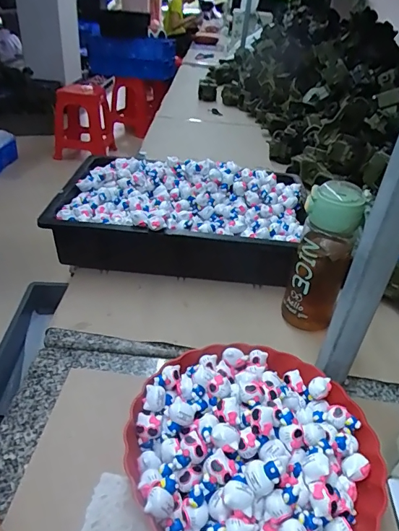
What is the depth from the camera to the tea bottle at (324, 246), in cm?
56.3
